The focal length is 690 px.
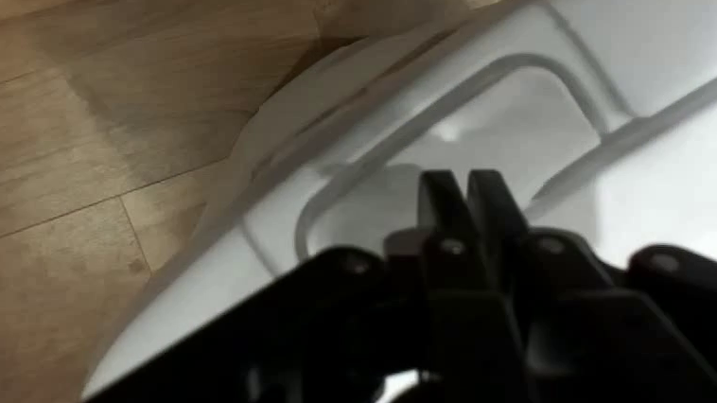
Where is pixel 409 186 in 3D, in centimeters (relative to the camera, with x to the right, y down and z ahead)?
(1.3, -0.4, 18.1)

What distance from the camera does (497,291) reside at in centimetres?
11.9

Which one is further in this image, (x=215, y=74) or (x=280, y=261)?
(x=215, y=74)

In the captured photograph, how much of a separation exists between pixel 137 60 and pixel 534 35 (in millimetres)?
623

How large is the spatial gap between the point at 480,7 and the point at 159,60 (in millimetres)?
361

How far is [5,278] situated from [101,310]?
10.7cm

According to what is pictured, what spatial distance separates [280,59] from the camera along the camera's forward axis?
0.75m

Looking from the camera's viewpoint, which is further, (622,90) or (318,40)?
(318,40)

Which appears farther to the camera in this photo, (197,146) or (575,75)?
(197,146)

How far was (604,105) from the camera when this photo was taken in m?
0.18

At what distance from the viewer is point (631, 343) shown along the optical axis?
0.313 ft

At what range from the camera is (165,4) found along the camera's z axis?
0.72 m

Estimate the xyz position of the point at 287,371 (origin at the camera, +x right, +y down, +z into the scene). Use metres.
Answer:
(-0.010, 0.024, 0.102)

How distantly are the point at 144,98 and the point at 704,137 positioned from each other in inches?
25.47

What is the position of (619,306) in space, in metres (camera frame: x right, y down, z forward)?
(0.038, 0.015, 0.104)

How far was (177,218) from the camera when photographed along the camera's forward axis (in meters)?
0.77

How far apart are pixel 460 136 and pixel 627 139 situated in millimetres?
44

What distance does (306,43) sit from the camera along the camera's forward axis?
2.467 ft

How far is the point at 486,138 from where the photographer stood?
0.597ft

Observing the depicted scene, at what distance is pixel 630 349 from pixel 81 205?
2.421ft

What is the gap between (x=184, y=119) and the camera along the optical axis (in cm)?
74.9
